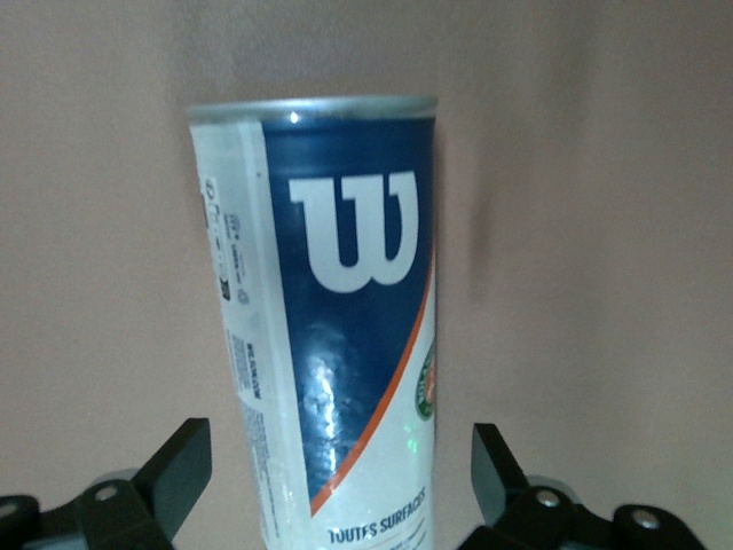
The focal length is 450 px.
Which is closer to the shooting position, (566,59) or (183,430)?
(183,430)

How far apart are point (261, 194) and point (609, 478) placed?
0.797 ft

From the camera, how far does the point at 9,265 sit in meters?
0.19

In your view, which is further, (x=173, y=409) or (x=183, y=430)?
(x=173, y=409)

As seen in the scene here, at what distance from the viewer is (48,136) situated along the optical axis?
17.1cm

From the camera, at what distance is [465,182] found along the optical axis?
182mm

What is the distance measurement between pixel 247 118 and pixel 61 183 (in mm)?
120

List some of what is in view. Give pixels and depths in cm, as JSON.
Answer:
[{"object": "blue-and-white cylindrical tennis ball can", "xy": [332, 343], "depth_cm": 12.5}]

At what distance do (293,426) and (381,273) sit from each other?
0.06 metres

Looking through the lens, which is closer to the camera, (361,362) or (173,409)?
(361,362)

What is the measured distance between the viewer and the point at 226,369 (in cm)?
21.0

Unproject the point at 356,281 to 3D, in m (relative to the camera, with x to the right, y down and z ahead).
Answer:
(-0.004, 0.000, 0.120)

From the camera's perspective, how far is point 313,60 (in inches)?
6.46

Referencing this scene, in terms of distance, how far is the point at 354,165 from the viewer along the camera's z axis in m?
0.11

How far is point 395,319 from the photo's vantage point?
129mm

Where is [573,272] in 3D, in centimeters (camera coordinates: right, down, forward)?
(9.1, -0.3, 19.7)

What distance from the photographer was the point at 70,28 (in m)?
0.16
